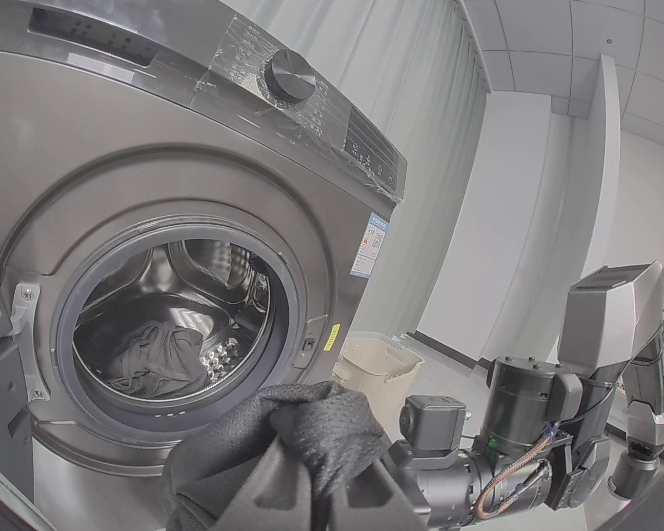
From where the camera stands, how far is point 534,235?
2.10 metres

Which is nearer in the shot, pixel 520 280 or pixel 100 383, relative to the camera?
pixel 100 383

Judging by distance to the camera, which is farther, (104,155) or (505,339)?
(505,339)

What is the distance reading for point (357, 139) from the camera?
35.0cm

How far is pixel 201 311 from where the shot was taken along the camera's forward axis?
1.891 ft

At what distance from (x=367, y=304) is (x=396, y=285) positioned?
1.107 ft

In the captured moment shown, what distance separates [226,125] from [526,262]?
2765 millimetres

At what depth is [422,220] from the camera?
1.81 metres

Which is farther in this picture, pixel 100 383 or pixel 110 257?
pixel 100 383

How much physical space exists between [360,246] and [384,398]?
61.1cm

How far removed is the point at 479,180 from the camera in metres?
2.34

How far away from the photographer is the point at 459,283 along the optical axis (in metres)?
2.33

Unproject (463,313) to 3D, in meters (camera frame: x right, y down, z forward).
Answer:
(1.273, 0.453, 2.273)

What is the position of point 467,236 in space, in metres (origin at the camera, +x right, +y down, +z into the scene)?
(1.331, -0.290, 2.342)

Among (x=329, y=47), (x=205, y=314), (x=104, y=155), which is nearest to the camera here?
(x=104, y=155)

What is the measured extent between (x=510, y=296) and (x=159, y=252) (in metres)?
2.74

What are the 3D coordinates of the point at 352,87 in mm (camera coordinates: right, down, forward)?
(102, -801, 1007)

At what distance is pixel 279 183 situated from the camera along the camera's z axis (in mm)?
291

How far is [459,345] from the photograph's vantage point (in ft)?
7.38

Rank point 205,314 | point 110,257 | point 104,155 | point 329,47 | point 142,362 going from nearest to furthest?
point 104,155 < point 110,257 < point 142,362 < point 205,314 < point 329,47

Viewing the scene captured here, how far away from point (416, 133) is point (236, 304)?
4.789 feet

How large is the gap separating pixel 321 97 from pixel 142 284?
486 mm

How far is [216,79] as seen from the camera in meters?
0.19
